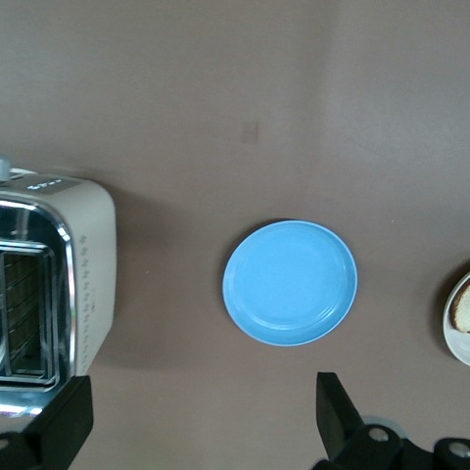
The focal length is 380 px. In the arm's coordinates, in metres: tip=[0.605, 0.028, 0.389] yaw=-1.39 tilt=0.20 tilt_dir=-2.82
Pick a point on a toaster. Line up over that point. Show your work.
Toaster: at (42, 229)
Spot straight below the gripper: (216, 205)
Error right in the image ≈ -0.163 m
Error up in the image ≈ 0.018 m (measured in the arm's xy plane; from this camera angle, the point appears below the landing spot)
Image right, in the arm's axes = (cos(yaw), sin(yaw)) = (cos(-1.39), sin(-1.39)) = (0.180, -0.984)
Image up, in the arm's axes = (-sin(yaw), cos(yaw)) = (0.984, 0.180)
Move = error right × image right + error up × image up = -0.163 × (0.180, -0.984) + 0.018 × (0.984, 0.180) = (-0.012, 0.164) m
New position = tip + move = (0.605, 0.028) + (-0.012, 0.164) = (0.593, 0.192) m
Length of the move = √((-0.012)² + 0.164²) = 0.164 m
Lined up before moving (within 0.02 m)? 0.164 ≥ 0.02, so no
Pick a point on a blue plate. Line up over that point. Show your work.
Blue plate: at (290, 274)
Spot straight below the gripper: (216, 205)
Error right in the image ≈ 0.108 m
Error up in the image ≈ -0.107 m
Image right, in the arm's axes = (cos(yaw), sin(yaw)) = (cos(-1.39), sin(-1.39)) = (0.180, -0.984)
Image up, in the arm's axes = (-sin(yaw), cos(yaw)) = (0.984, 0.180)
Move = error right × image right + error up × image up = 0.108 × (0.180, -0.984) + (-0.107) × (0.984, 0.180) = (-0.086, -0.126) m
New position = tip + move = (0.605, 0.028) + (-0.086, -0.126) = (0.519, -0.098) m
Length of the move = √((-0.086)² + (-0.126)²) = 0.153 m
Lined up before moving (within 0.02 m)? 0.153 ≥ 0.02, so no
